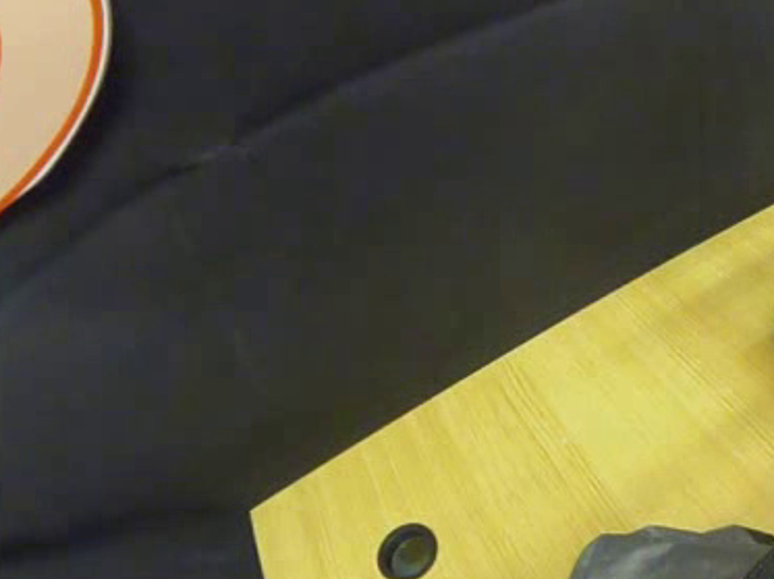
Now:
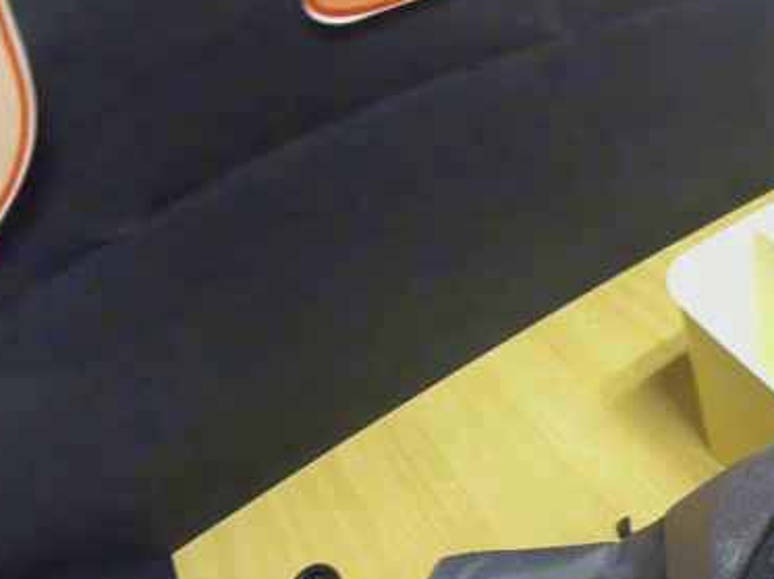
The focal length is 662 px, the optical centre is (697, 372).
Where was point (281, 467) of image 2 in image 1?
[374, 418]
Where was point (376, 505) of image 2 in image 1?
[478, 460]
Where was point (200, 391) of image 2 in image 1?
[289, 333]
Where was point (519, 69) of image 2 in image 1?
out of view
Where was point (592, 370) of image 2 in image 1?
[717, 319]
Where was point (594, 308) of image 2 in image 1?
[719, 256]
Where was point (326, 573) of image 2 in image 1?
[420, 534]
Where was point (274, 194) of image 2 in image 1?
[383, 116]
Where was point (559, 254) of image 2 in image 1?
[686, 197]
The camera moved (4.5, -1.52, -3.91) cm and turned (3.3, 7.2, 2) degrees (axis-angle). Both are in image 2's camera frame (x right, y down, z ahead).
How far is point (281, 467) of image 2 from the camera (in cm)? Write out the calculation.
Match in image 1: (374, 418)
Lens distortion: too large to triangulate
Estimated depth ≈ 53.4 cm
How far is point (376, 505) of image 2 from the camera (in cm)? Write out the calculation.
Match in image 1: (478, 460)
Lens distortion: too large to triangulate
Estimated depth ≈ 52.2 cm
